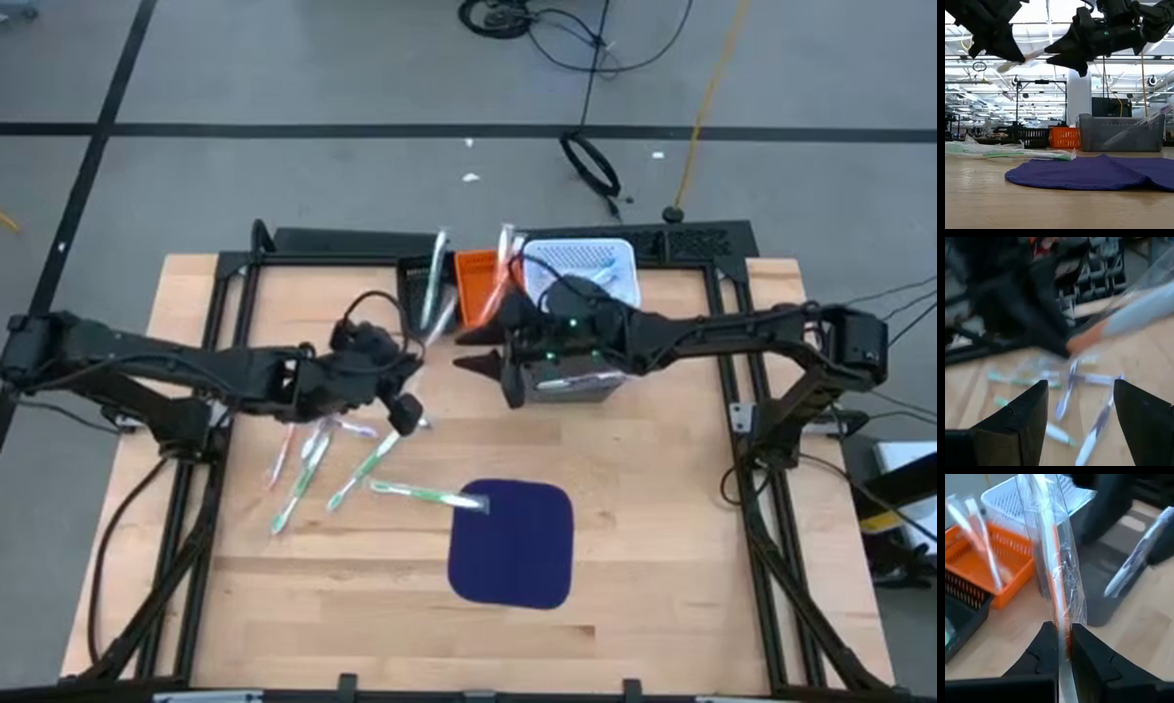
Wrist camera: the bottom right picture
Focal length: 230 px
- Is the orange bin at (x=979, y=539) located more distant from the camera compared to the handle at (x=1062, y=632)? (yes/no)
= Yes.
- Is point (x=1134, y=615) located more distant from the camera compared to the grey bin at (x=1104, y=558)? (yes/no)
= No.
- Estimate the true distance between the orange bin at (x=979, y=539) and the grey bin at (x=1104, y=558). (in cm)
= 21.9
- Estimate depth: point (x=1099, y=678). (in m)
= 0.063
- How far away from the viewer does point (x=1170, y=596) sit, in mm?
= 387
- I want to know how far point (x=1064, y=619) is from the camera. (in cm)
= 10.6
